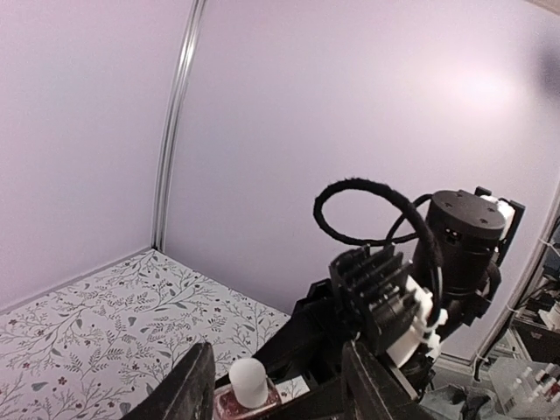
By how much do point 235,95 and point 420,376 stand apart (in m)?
0.730

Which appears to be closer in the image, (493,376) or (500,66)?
(500,66)

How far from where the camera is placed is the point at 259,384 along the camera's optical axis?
5.07 inches

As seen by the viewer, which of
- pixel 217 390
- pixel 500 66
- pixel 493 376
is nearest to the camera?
pixel 217 390

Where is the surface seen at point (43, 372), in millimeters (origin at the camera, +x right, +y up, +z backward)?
(-408, -290, -352)

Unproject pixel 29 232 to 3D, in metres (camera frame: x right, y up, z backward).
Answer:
(-0.533, -0.057, -0.488)

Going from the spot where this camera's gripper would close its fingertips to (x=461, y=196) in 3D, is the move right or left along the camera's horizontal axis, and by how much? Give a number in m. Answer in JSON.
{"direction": "right", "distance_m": 0.137}

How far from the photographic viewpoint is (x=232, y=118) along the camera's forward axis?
75.2cm

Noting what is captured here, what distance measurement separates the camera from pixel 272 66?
68.5 centimetres

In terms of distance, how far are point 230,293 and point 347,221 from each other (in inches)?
13.99

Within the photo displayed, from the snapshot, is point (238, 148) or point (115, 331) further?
point (238, 148)

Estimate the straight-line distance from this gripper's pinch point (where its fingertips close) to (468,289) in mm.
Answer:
149

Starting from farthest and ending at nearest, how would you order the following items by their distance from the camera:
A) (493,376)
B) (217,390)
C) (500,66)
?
(493,376)
(500,66)
(217,390)

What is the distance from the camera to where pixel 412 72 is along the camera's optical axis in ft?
1.864

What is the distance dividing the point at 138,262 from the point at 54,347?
15.00 inches

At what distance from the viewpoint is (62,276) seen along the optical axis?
592 millimetres

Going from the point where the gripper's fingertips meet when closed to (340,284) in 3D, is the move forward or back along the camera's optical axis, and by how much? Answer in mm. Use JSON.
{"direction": "forward", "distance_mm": 18}

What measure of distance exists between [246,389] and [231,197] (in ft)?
2.260

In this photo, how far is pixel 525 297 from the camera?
20.79 inches

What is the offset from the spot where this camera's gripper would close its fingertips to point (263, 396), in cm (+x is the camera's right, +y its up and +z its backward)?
(-0.7, -4.5, -3.7)

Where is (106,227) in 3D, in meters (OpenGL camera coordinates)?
(-0.455, -0.056, -0.706)

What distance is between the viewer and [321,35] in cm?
62.5

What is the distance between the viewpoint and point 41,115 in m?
0.448

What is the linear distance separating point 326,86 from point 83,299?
2.459 ft

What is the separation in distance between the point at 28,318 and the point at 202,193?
0.563 m

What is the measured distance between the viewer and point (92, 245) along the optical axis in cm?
67.2

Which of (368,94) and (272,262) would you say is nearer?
(368,94)
